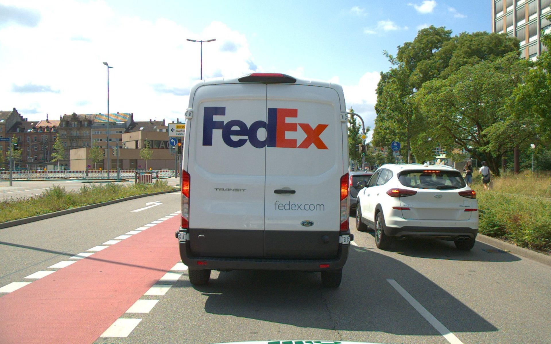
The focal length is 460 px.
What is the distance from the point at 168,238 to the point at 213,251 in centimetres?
520

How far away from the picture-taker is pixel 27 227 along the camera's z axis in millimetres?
11308

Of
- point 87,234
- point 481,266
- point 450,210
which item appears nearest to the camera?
point 481,266

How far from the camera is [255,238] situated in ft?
16.8

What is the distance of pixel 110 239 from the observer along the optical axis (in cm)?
982

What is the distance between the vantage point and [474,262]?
7.84 m

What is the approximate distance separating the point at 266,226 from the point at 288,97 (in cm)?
140

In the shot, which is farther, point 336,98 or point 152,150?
point 152,150

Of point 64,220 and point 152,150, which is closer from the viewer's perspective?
point 64,220

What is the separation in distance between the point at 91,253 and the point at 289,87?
5004 millimetres

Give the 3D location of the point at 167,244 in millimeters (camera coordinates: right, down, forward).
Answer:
(-2227, 1428, 9159)

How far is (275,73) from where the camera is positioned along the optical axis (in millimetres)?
5226

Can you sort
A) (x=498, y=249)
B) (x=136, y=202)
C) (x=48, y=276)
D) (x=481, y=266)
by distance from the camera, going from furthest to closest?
(x=136, y=202)
(x=498, y=249)
(x=481, y=266)
(x=48, y=276)

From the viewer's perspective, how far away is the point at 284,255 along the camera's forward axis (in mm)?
5076

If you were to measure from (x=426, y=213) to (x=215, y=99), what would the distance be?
486 cm

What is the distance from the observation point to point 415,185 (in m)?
10.5

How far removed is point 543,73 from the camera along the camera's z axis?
17355mm

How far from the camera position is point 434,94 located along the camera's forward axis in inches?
1193

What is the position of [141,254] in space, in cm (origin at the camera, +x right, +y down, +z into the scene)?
(-244, 143, 817)

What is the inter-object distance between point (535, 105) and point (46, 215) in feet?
55.9

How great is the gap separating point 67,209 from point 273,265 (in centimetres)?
1185

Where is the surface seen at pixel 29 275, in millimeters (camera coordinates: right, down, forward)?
(-3510, 1430, 6500)

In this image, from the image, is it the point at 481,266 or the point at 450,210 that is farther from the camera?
the point at 450,210
